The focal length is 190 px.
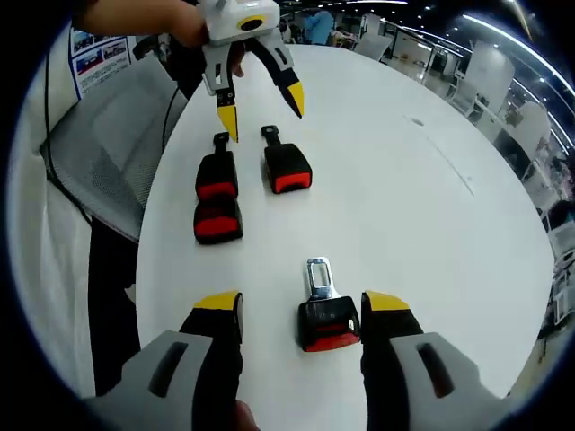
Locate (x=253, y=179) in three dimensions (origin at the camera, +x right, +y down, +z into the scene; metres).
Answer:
(-0.054, -0.050, 0.256)

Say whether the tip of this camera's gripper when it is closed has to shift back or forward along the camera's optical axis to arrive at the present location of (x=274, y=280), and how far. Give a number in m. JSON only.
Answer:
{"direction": "forward", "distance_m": 0.054}

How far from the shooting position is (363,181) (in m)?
0.268

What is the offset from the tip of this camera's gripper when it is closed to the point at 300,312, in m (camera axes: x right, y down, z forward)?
(0.003, 0.021, 0.022)

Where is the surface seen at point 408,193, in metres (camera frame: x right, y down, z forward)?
(0.184, -0.035, 0.262)

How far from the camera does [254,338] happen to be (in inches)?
5.71

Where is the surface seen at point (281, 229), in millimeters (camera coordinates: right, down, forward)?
(-12, 16, 214)

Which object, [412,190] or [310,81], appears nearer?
[412,190]

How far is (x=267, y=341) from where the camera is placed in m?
0.144

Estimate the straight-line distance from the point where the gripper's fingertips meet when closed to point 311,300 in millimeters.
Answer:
46

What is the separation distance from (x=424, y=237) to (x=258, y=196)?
23.4 cm

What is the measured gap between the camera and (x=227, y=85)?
0.173 meters

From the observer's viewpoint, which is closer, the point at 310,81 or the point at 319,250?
the point at 319,250

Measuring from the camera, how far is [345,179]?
0.876ft

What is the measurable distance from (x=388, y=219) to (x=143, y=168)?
0.401 metres

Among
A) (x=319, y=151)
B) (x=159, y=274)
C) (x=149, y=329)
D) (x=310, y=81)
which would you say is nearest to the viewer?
(x=149, y=329)

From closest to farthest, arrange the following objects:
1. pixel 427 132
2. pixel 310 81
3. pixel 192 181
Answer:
pixel 192 181 < pixel 427 132 < pixel 310 81

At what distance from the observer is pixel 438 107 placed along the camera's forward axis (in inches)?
20.53

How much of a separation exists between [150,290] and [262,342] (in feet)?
0.445

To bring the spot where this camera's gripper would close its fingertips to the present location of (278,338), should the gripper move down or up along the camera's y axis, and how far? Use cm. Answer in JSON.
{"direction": "down", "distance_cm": 5.0}

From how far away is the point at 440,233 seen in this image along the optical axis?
22.3cm

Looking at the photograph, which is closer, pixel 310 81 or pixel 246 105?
pixel 246 105

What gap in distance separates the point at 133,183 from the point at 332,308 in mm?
324

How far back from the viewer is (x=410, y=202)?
0.251 metres

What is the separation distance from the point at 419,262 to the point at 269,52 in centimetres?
31.4

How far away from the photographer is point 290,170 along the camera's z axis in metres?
0.221

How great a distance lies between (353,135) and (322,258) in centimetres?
25.9
